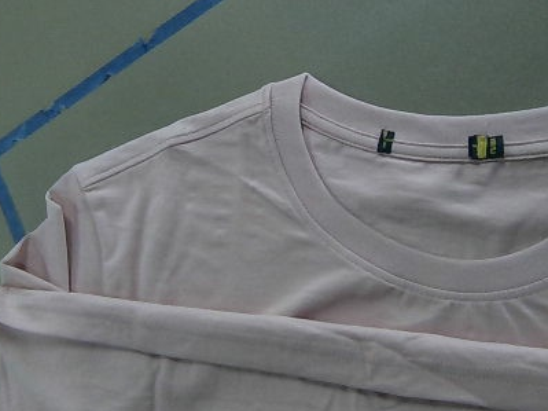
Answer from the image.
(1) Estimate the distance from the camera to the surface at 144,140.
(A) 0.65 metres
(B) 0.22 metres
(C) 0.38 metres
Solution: C
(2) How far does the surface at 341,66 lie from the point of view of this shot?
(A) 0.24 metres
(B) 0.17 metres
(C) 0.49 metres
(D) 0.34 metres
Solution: D
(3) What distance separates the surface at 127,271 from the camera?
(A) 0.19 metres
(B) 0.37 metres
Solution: B
